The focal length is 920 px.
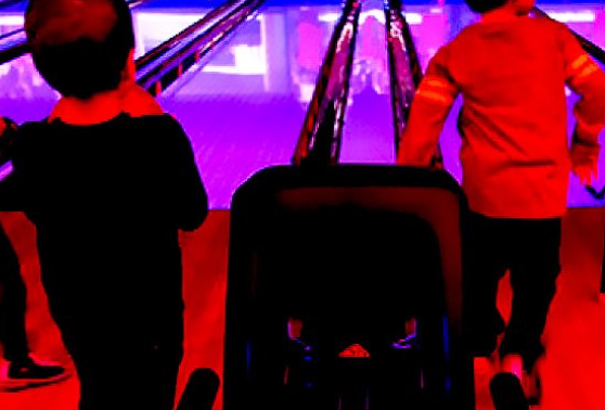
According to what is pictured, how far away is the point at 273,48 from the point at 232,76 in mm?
930

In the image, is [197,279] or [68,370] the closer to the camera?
[68,370]

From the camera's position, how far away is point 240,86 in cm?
567

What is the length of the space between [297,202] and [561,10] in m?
7.74

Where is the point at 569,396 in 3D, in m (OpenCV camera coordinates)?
(0.66, 0.48, 2.26)

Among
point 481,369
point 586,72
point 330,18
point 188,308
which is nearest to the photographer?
point 586,72

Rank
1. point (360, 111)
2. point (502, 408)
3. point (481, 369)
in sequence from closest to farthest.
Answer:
point (502, 408), point (481, 369), point (360, 111)

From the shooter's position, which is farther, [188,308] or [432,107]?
[188,308]

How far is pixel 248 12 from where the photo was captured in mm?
8537

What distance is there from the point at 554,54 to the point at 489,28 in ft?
0.49

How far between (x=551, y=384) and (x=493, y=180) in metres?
0.65

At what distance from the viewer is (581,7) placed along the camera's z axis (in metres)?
8.52

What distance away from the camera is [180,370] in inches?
97.4

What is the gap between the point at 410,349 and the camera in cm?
151

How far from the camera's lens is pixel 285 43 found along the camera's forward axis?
6.92 metres

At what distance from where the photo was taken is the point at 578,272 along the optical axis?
294cm

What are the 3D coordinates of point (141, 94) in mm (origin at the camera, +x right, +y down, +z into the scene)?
(-279, -191, 1618)

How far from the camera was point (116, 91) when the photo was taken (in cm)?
155

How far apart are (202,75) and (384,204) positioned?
4.90m

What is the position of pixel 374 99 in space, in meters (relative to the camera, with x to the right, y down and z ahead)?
(0.41, -0.60, 5.20)

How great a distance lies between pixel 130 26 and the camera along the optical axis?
158 centimetres

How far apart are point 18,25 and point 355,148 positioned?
479 cm

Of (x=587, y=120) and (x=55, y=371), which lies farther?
(x=55, y=371)
